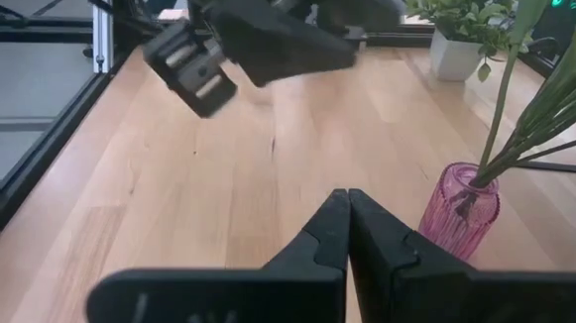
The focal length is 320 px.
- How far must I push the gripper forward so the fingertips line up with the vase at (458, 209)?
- 0.107 meters from the fingertips.
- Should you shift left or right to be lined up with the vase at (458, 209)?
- Easy: right.
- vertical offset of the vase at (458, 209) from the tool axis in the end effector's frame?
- Move the gripper 0.064 meters down.
